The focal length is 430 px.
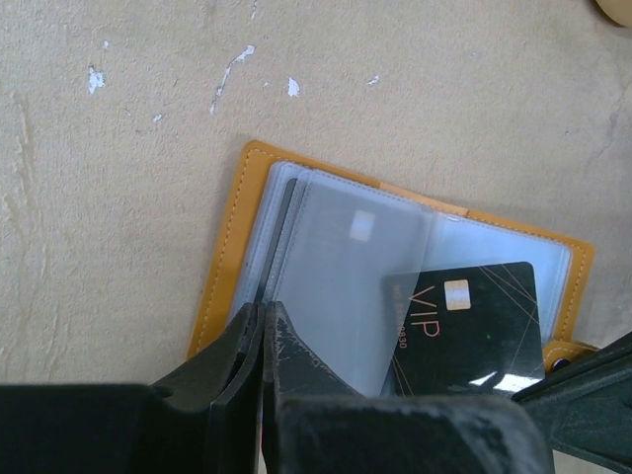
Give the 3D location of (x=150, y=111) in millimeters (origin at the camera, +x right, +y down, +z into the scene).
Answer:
(-58, -44, 144)

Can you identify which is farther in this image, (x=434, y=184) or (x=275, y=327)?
(x=434, y=184)

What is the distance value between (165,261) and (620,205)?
24.7 cm

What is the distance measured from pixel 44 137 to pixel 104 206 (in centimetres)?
2.8

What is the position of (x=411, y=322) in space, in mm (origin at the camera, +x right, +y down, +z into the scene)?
(37, 34, 171)

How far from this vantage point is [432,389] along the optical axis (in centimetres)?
17.2

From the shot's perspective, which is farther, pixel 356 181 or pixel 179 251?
pixel 356 181

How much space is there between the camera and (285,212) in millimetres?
155

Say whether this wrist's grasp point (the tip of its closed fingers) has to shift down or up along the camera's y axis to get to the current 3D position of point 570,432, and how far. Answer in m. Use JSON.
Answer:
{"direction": "down", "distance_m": 0.041}

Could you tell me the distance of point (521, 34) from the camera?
8.38 inches

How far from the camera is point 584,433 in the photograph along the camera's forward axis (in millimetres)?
151

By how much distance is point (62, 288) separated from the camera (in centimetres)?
13.5

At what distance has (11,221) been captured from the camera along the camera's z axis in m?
0.128

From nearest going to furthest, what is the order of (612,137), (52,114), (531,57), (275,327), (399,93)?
(275,327), (52,114), (399,93), (531,57), (612,137)

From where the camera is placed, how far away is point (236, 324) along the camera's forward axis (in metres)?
0.114

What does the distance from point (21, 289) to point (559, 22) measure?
0.881 feet

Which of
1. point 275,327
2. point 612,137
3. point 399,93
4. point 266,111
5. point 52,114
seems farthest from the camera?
point 612,137

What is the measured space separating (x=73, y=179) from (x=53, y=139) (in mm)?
14

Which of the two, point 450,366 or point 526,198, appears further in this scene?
point 526,198

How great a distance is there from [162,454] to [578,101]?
10.30 inches

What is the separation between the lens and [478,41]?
202 mm

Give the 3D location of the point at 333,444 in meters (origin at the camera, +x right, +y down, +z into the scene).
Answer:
(0.001, 0.015, 0.030)

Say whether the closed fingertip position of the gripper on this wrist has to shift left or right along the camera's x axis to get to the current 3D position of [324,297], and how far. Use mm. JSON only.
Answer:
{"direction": "right", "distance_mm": 21}

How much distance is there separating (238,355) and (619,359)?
0.137 meters

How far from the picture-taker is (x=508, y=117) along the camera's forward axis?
21.1 cm

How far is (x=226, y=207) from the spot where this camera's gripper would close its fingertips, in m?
0.041

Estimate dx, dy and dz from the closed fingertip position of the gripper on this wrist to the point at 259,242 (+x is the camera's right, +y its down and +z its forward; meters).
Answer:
(-0.003, -0.024, 0.007)
